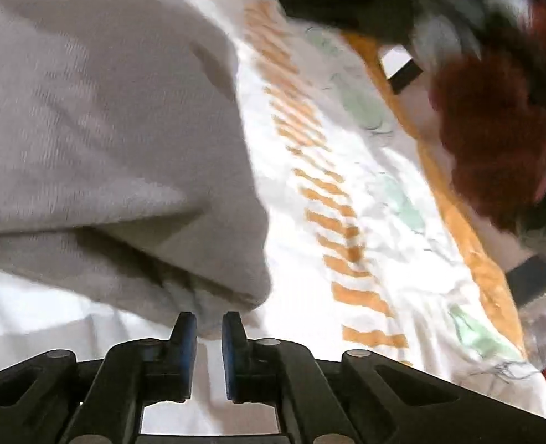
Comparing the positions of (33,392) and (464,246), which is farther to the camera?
(464,246)

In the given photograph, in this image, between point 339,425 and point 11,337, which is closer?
point 339,425

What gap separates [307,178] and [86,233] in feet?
0.90

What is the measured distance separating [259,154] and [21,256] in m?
0.26

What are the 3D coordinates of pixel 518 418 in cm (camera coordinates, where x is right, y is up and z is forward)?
(4.9, -3.7, 6.3)

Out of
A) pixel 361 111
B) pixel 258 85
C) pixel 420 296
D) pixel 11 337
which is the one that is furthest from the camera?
pixel 361 111

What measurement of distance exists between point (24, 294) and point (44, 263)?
17mm

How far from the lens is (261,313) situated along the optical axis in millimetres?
248

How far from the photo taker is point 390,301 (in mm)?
382

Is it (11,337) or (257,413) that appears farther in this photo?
(257,413)

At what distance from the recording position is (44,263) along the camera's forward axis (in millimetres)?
153

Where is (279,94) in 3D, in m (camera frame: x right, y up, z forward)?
(0.012, 0.168, 0.528)

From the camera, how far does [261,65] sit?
0.55 meters

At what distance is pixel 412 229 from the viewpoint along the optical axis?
1.860 ft

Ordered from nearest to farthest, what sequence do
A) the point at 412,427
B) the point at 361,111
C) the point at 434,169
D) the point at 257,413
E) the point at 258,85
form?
the point at 412,427 → the point at 257,413 → the point at 258,85 → the point at 361,111 → the point at 434,169

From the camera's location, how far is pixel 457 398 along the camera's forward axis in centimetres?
7.4

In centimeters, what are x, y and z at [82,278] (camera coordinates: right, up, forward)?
(-8.2, -2.5, 16.4)

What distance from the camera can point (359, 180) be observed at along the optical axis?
21.10 inches

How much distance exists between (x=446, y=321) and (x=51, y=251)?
1.437 ft

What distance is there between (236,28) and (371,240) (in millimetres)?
383

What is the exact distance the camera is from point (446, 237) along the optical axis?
0.67 m

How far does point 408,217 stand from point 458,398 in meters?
0.55

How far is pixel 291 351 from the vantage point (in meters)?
0.10
